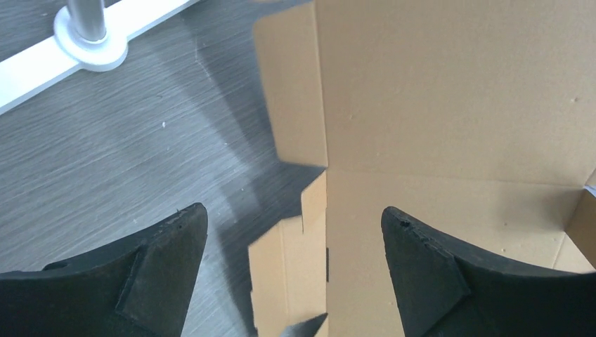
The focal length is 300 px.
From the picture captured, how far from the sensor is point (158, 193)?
0.35m

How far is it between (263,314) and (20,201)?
27.6 centimetres

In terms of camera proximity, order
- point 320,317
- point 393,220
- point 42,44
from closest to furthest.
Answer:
point 393,220 < point 42,44 < point 320,317

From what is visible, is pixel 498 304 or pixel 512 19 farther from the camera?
pixel 512 19

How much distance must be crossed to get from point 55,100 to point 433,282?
361mm

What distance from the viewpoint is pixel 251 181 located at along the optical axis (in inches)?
16.02

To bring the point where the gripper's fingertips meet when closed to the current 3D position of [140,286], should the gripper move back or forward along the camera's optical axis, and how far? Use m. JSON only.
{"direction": "back", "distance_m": 0.065}

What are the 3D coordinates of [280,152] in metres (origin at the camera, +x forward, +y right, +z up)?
(0.356, -0.021, 0.022)

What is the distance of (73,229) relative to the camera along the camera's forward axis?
0.30 metres

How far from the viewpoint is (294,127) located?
33.0 centimetres

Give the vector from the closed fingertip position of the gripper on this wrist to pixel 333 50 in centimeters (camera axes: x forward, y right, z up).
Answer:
(11.6, 3.4, 12.3)

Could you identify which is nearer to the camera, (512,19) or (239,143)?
(512,19)

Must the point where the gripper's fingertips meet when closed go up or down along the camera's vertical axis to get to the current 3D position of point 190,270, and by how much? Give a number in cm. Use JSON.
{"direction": "down", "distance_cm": 2.3}

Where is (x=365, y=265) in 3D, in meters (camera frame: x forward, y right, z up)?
(0.400, 0.090, -0.125)

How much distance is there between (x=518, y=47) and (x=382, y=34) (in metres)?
0.10

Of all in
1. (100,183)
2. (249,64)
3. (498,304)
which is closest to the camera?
(498,304)

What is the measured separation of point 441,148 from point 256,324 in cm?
29.0

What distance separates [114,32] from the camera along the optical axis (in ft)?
0.94

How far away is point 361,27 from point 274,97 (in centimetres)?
10.7

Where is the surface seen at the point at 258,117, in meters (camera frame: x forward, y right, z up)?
(0.412, -0.054, 0.072)

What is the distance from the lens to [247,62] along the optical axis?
1.320 feet

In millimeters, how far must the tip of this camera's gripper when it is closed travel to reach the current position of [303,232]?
226

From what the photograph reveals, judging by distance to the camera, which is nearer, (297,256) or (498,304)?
(498,304)

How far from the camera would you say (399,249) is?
0.390ft

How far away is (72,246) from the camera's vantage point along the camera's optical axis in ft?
1.00

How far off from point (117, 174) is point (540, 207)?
0.44 m

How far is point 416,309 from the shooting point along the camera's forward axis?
102 millimetres
